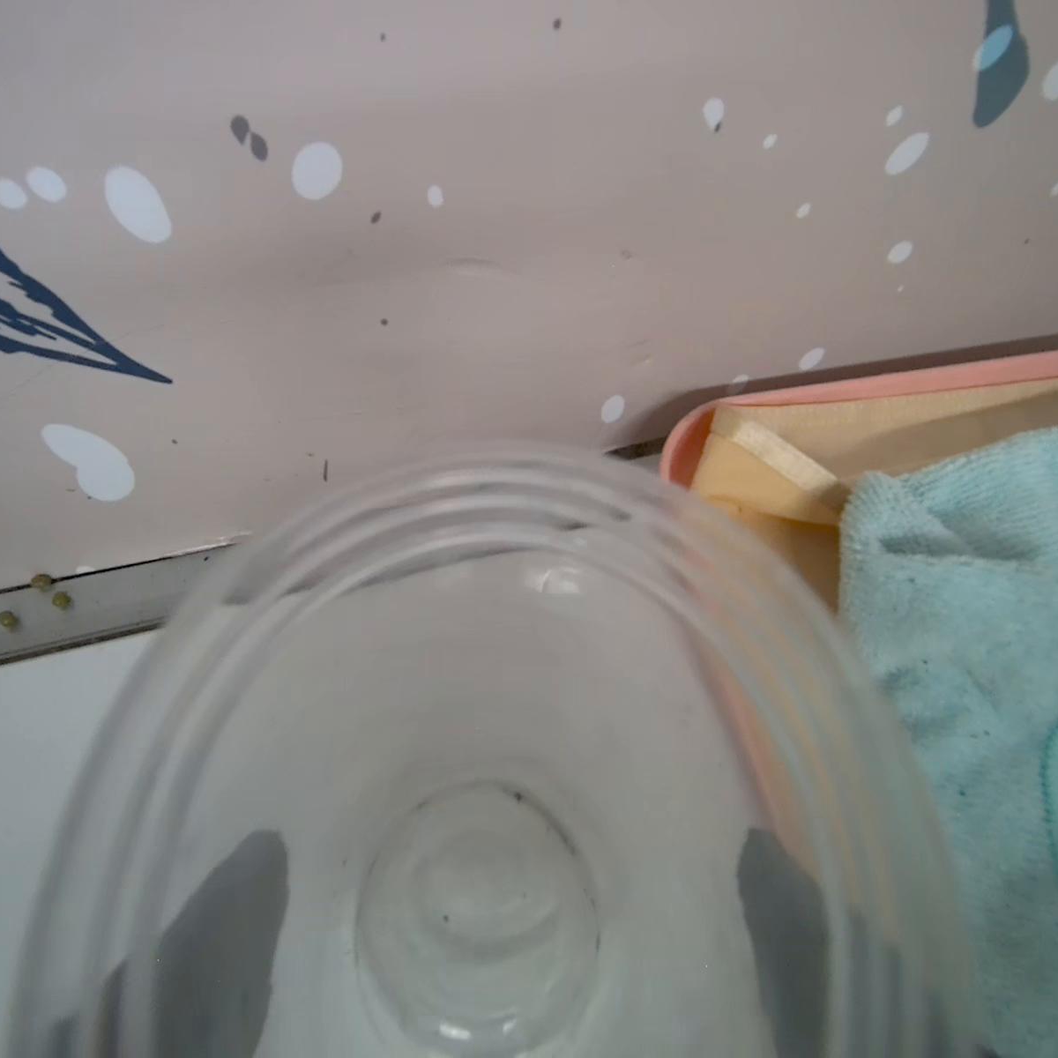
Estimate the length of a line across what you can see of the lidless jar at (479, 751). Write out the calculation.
True size: about 21.0 cm
Opposite edges: (89, 751), (910, 751)
Size in pixels = 910 - 89 = 821 px
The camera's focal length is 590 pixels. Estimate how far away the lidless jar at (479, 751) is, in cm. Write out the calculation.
Depth = focal length * true size / size in pixels = 590 * 21.0 / 821 = 15.1 cm
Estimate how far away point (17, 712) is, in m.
0.16
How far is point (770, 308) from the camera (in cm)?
19.8
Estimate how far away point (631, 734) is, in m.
0.16
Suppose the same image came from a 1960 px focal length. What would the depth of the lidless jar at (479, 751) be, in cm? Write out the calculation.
Depth = focal length * true size / size in pixels = 1960 * 21.0 / 821 = 50.1 cm
